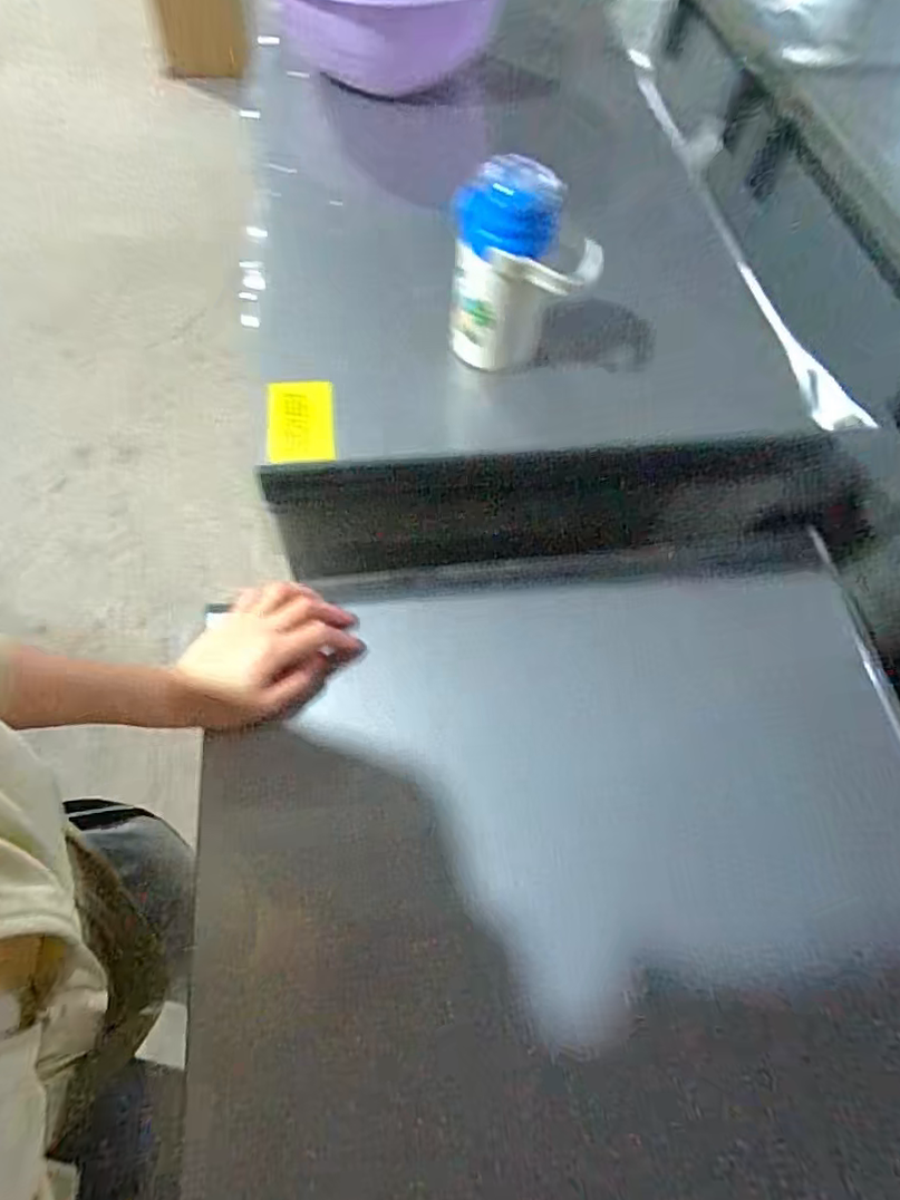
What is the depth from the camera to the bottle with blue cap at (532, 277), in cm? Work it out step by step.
Edge pixels: (517, 155), (517, 369)
Physical size across the view: about 20.2 cm
Size in the image = 369 - 155 = 214 px
Focal length: about 640 px
Distance from the camera = focal length * physical size / size in the image = 640 * 20.2 / 214 = 60.4 cm
